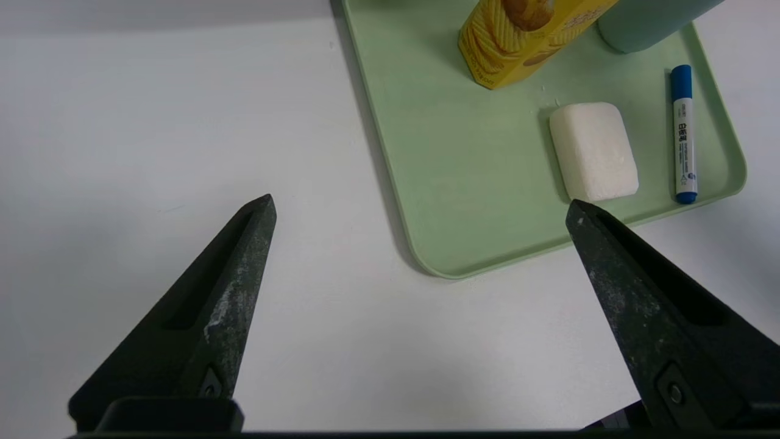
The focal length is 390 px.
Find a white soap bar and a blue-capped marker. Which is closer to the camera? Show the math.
White soap bar: at (594, 154), depth ≈ 32.3 cm
Blue-capped marker: at (686, 182), depth ≈ 36.7 cm
Depths: 32.3 < 36.7
Closer: white soap bar
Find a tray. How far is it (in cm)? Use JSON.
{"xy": [464, 133], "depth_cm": 32.3}
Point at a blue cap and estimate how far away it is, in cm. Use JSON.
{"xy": [680, 74], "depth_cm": 39.4}
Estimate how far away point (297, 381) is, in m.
0.255
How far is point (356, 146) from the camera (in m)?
0.297
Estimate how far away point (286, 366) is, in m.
0.255
